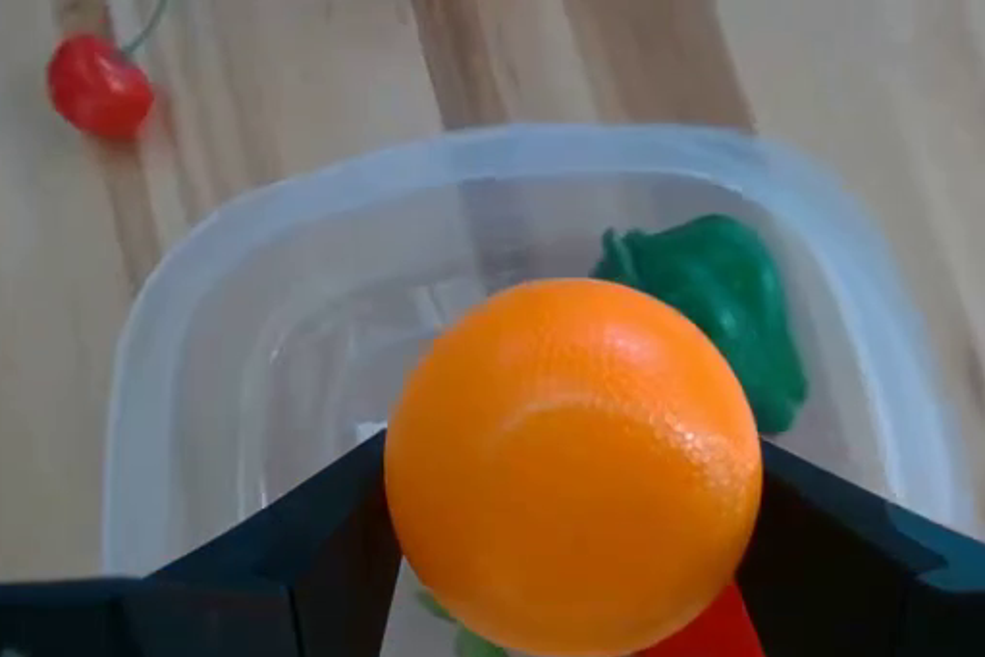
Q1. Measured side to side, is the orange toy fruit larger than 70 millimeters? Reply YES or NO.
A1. NO

